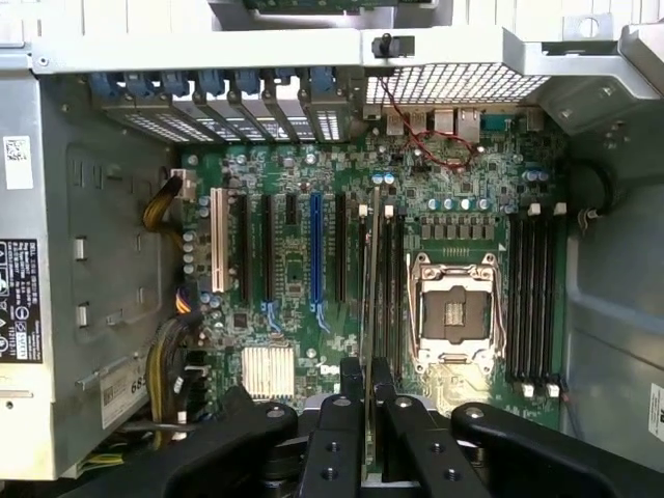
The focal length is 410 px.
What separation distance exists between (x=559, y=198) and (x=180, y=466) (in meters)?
0.345

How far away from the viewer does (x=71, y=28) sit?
362mm

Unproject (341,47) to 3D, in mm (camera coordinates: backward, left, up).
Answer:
(-187, -5, 95)

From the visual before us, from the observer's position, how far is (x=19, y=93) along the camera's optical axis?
0.652ft

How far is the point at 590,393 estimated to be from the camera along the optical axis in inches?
11.88

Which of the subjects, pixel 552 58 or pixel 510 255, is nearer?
pixel 552 58

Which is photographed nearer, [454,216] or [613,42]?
[613,42]

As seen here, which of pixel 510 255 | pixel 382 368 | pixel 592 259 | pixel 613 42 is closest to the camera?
pixel 382 368

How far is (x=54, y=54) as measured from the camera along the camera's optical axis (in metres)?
0.193

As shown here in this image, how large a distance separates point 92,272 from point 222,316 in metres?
0.129

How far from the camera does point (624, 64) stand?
0.650 ft

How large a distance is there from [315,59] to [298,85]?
0.046 meters

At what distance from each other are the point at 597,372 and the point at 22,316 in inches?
14.46

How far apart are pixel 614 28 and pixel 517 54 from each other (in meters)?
0.052

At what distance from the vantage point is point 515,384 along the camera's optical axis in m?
0.331

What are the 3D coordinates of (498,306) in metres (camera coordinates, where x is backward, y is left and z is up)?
(-0.337, -0.138, -0.044)

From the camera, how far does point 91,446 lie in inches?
9.63

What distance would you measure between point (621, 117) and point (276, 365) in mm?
299

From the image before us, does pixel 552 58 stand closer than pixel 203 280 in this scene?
Yes

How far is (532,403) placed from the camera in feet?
1.128

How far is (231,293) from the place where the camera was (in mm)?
352

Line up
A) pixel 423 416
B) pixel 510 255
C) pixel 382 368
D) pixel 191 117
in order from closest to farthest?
pixel 423 416 → pixel 382 368 → pixel 191 117 → pixel 510 255

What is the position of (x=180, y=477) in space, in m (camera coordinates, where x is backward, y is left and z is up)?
(-0.077, 0.029, -0.043)
